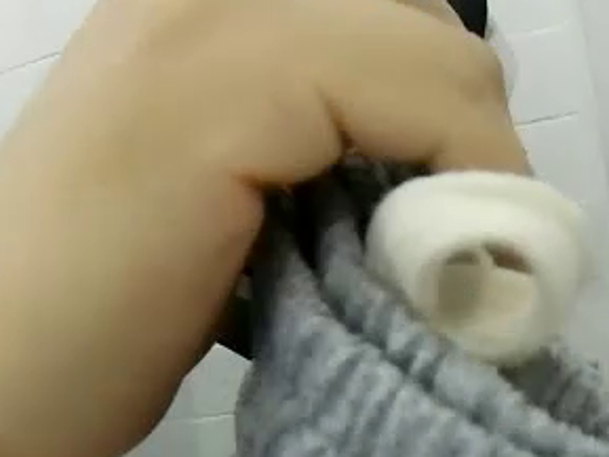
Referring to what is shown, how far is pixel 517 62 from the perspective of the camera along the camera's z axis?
1591mm

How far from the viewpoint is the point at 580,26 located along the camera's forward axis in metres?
1.555

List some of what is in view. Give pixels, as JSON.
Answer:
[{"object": "small white roll", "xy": [479, 260]}]

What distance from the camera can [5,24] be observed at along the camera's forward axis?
1.632m

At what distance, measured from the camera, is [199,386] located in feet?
6.168

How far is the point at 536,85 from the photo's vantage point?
1.603 meters

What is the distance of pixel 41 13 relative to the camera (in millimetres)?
1629

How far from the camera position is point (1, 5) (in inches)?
63.79
